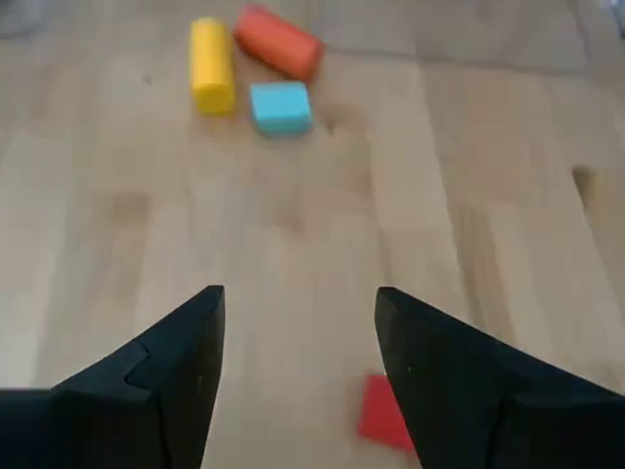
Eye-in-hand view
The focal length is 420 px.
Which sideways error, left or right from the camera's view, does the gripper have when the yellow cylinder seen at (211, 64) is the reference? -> right
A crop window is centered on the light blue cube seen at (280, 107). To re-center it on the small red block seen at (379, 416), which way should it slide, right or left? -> right
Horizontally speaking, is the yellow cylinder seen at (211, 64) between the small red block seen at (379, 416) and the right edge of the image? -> no
